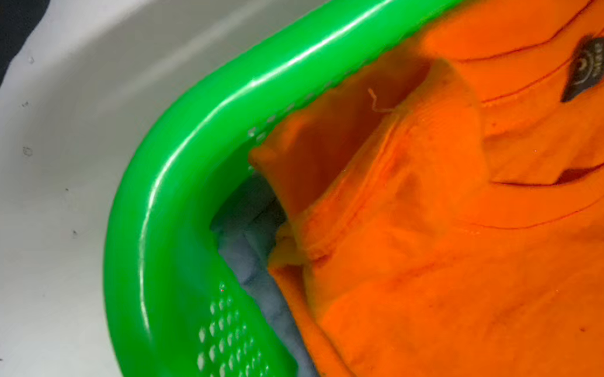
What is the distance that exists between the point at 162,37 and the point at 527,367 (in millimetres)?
237

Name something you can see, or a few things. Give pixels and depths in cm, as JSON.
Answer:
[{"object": "neck label", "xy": [586, 67], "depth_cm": 19.2}, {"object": "orange t-shirt", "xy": [518, 280], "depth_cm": 21.1}]

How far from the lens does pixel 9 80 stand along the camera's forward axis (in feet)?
0.588

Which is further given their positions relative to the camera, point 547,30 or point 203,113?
point 547,30

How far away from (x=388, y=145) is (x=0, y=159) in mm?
187

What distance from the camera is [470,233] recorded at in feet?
0.647

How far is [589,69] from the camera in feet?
0.634

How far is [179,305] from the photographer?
0.119m

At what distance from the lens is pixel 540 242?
213 millimetres

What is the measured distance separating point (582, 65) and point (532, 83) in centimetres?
2.6

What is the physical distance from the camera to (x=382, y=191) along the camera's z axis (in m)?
0.131

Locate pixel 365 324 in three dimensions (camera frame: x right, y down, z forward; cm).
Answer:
(2.6, 5.6, 17.8)

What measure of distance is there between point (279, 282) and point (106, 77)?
0.434 ft

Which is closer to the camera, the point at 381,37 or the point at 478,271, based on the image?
the point at 381,37

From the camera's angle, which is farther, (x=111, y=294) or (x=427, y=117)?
(x=427, y=117)

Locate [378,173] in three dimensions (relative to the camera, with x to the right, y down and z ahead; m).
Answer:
(0.022, -0.004, 0.128)

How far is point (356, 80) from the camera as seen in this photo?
13.7cm

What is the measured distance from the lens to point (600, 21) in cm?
18.5
